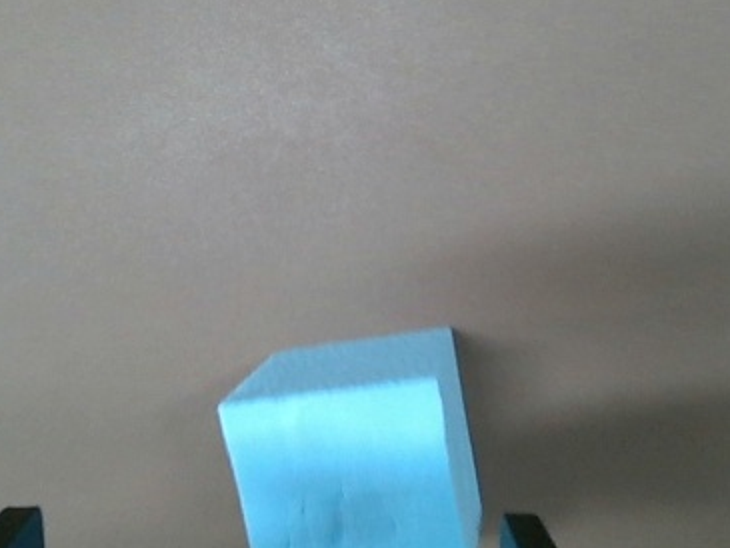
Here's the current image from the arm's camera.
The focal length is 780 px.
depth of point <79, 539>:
29 cm.
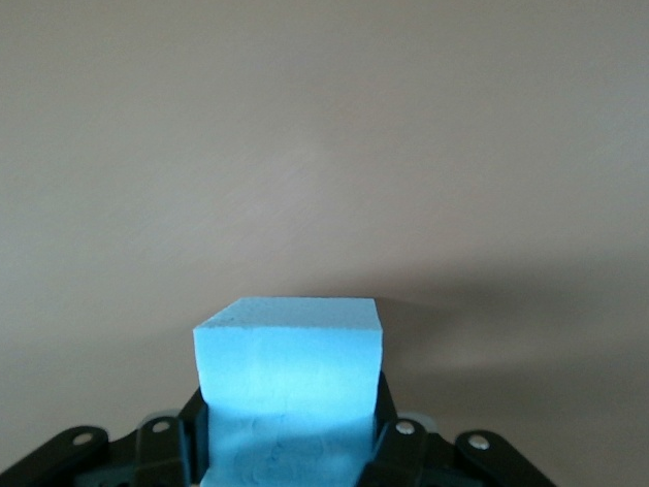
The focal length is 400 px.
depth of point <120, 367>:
21 cm.
